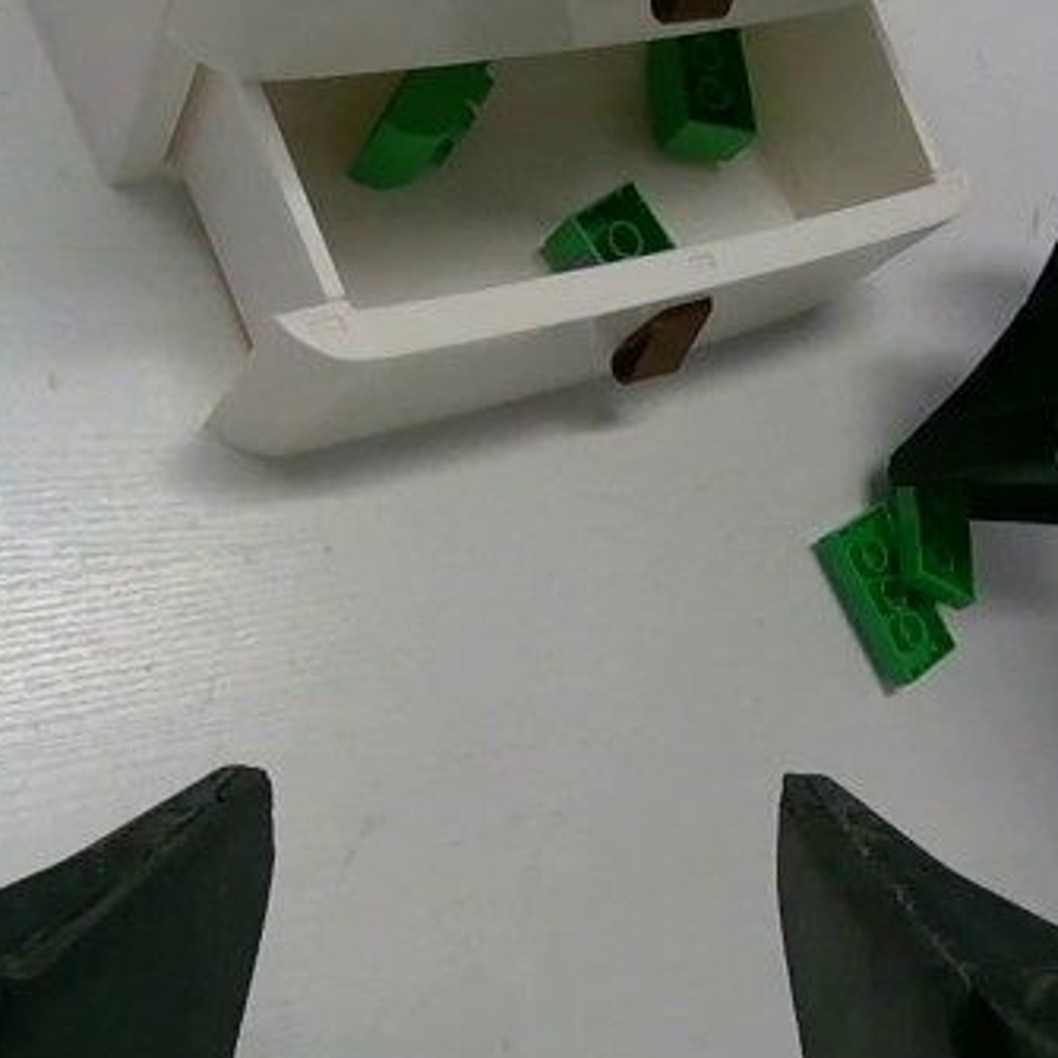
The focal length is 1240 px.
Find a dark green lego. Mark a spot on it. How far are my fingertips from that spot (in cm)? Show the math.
Where the fingertips would meet: pixel (519, 799), depth ≈ 14.9 cm
Dark green lego: pixel (898, 630), depth ≈ 46.4 cm
Ahead = object depth - fingertip depth = 46.4 - 14.9 = 31.5 cm
Right of the fingertips ≈ 13.1 cm
Down from the fingertips ≈ -2.8 cm
Total distance = √(ahead² + right² + down²) = √(31.5² + 13.1² + (-2.8)²) = 34.2 cm
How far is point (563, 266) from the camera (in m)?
0.414
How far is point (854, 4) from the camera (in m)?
0.427
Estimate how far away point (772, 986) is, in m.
0.423
